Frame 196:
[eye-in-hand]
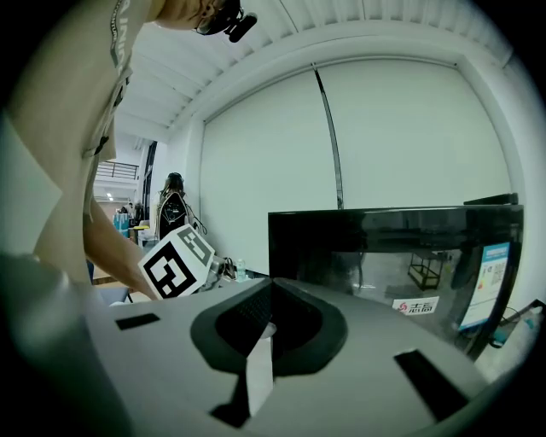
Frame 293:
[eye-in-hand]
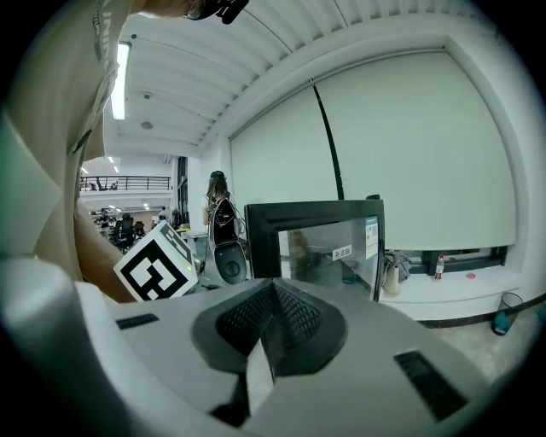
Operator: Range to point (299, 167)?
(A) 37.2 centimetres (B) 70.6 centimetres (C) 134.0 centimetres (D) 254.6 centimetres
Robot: (C)
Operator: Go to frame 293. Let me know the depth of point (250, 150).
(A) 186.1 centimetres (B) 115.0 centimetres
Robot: (A)
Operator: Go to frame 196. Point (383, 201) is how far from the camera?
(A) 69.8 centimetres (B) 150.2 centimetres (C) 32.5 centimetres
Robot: (A)
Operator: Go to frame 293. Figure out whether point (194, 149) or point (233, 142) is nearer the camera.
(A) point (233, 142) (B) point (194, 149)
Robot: (A)
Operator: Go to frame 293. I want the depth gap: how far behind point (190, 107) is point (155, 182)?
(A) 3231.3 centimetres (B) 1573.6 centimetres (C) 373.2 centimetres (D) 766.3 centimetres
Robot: (C)
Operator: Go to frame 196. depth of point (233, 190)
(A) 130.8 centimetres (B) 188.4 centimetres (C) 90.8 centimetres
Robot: (A)
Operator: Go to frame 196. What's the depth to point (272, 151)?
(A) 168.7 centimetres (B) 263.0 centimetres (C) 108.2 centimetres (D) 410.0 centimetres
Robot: (C)
